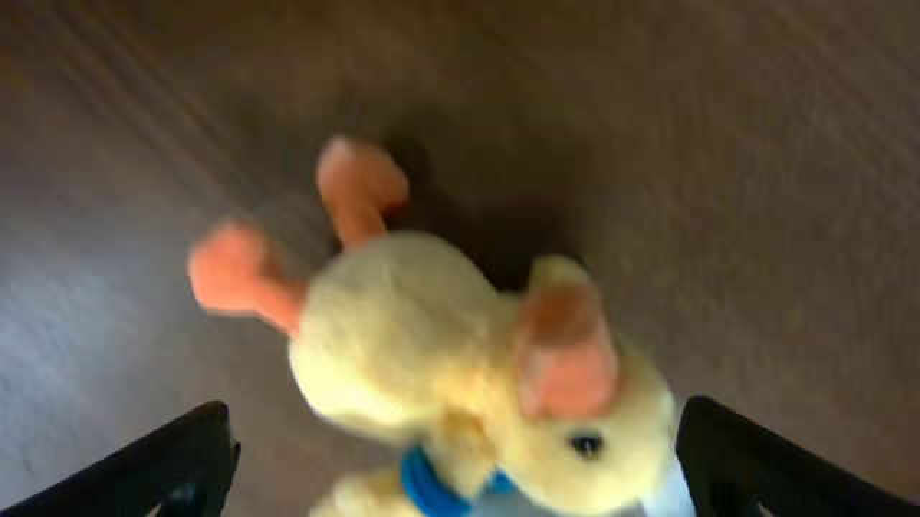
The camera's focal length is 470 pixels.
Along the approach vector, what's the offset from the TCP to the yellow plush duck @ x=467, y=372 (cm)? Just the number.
2.6
